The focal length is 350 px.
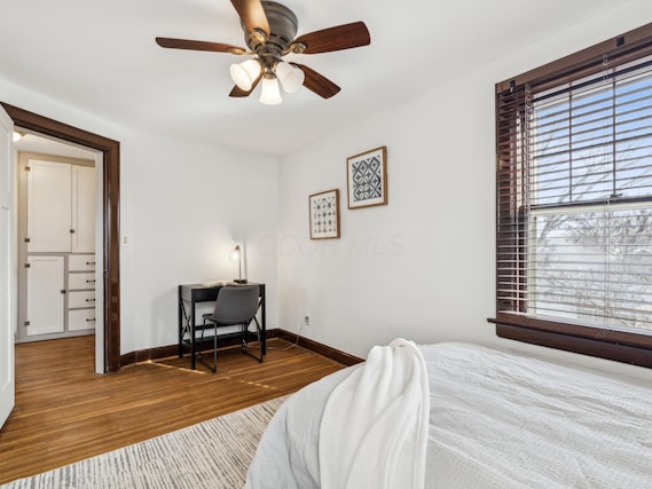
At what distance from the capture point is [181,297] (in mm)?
3621

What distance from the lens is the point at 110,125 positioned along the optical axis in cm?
321

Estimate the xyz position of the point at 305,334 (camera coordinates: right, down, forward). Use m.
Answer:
(-0.23, 1.01, 3.88)

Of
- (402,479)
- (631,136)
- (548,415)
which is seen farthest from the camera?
(631,136)

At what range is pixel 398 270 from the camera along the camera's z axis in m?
2.76

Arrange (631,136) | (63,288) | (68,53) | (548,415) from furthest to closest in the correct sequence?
(63,288) > (68,53) > (631,136) > (548,415)

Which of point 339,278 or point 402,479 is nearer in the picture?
point 402,479

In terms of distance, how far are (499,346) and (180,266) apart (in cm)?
309

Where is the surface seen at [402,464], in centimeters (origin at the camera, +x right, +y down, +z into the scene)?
(20, 57, 89)

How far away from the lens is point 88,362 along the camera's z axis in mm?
3506

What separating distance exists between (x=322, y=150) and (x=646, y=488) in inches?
131

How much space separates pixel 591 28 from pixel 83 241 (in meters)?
5.45

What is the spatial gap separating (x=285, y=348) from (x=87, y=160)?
360cm

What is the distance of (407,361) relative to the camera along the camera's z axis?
4.34 ft

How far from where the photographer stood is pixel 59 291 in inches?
174

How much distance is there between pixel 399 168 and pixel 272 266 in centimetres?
221

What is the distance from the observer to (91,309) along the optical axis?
15.1ft

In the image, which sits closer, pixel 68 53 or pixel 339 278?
pixel 68 53

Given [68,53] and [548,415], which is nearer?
[548,415]

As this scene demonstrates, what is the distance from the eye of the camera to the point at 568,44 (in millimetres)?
1813

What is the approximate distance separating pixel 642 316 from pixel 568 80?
1.24 meters

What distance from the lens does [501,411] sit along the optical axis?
1.14 meters

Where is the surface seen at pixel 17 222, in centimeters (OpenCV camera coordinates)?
(-368, -26, 421)
